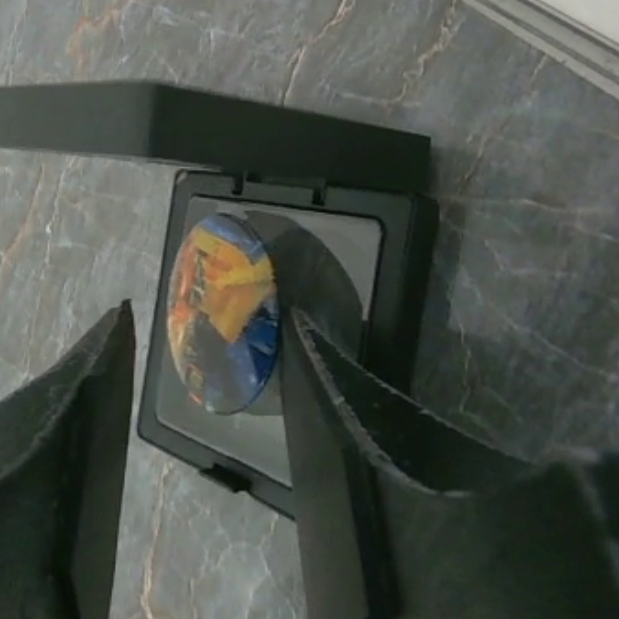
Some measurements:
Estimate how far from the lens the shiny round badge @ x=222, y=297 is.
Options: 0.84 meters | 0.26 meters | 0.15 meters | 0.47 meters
0.15 meters
